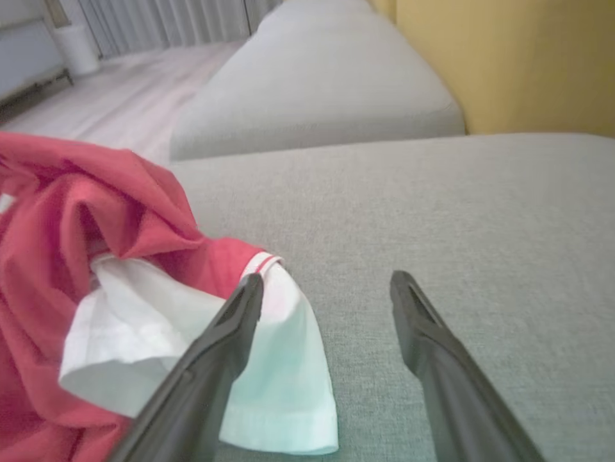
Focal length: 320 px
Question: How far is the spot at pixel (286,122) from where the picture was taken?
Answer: It's about 575 millimeters away.

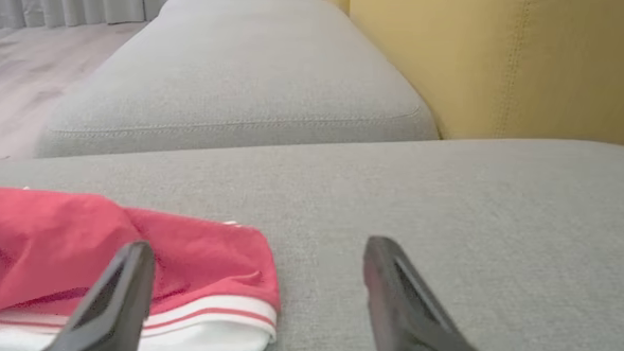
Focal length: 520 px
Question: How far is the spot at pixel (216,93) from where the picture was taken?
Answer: It's about 728 millimeters away.

